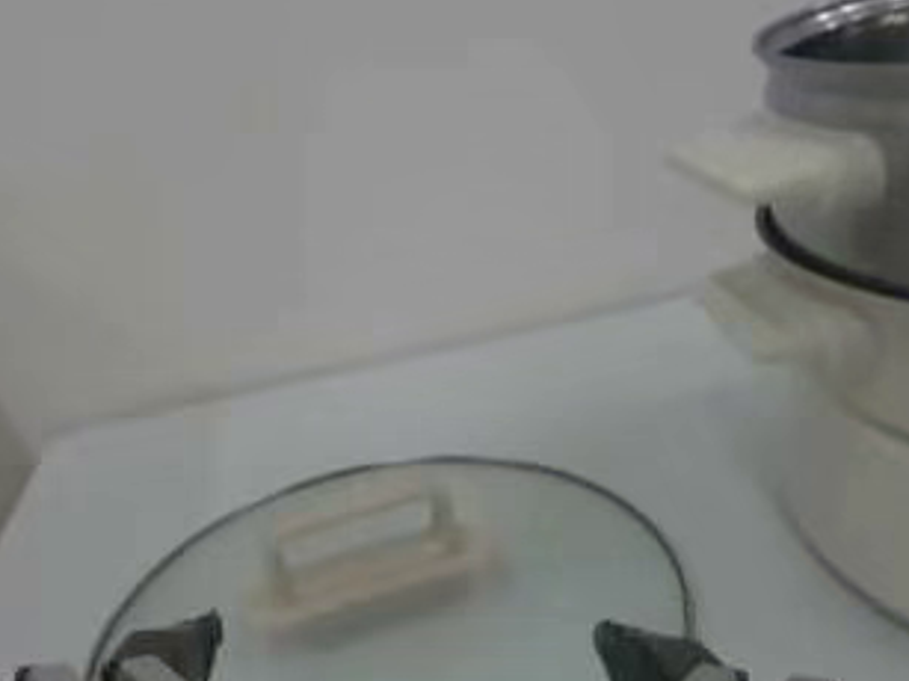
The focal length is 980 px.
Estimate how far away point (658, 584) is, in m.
0.442
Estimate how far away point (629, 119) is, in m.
0.664
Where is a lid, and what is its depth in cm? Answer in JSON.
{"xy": [410, 584], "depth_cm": 44.4}
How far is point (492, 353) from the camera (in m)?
0.692
